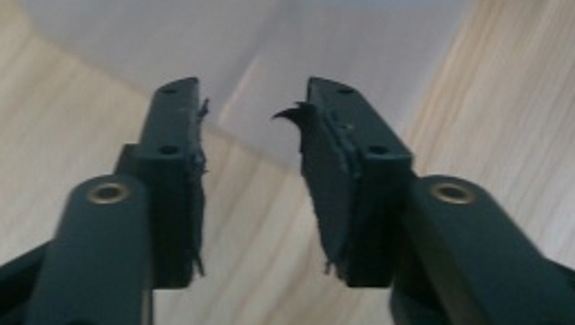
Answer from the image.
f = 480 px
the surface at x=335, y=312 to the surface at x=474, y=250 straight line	3.5 inches
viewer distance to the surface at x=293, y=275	6.1 inches
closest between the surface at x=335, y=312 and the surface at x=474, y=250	the surface at x=474, y=250
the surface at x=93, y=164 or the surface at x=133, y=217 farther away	the surface at x=93, y=164
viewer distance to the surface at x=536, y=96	7.2 inches
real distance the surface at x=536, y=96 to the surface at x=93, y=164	6.4 inches
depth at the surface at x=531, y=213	6.5 inches
